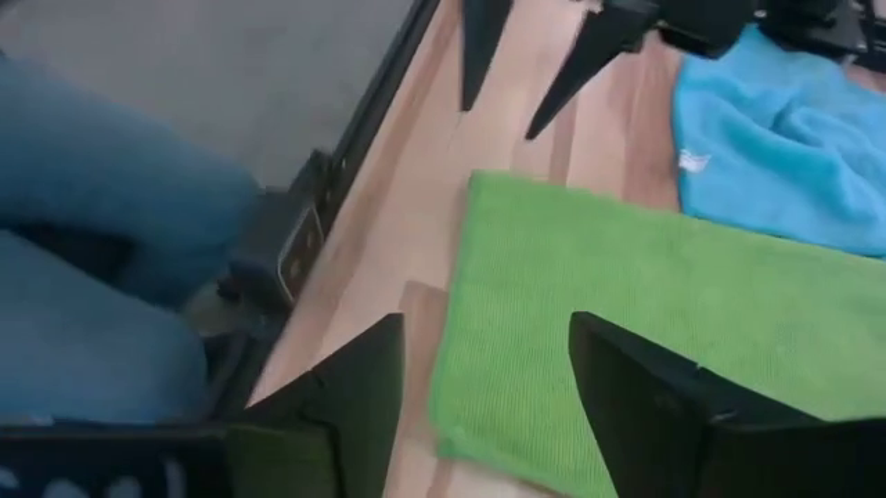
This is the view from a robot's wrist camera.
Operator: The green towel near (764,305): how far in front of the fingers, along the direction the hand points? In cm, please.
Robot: Roughly 17 centimeters
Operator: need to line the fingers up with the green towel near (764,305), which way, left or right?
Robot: Right
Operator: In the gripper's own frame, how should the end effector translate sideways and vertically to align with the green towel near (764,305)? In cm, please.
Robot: Right: 20 centimeters / down: 8 centimeters
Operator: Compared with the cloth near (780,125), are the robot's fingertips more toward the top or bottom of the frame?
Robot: Bottom
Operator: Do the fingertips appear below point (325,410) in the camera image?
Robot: No
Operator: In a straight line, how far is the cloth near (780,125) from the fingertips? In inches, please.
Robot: Roughly 16 inches
